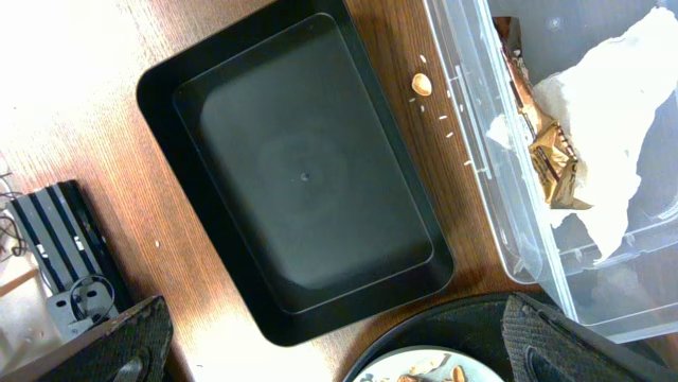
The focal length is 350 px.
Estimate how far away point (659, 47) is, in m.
0.270
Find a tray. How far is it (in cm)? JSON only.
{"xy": [265, 106], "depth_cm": 31.4}
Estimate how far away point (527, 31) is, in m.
0.288
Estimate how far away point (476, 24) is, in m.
0.210
